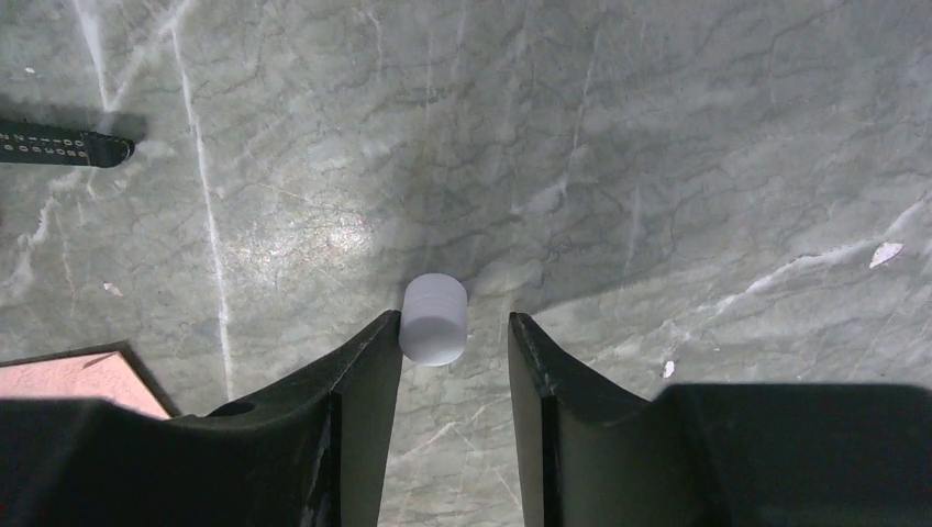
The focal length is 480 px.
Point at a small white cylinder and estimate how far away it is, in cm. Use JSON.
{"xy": [432, 337], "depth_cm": 13.6}
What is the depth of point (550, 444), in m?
0.069
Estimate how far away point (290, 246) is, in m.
0.142
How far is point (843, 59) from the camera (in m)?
0.116
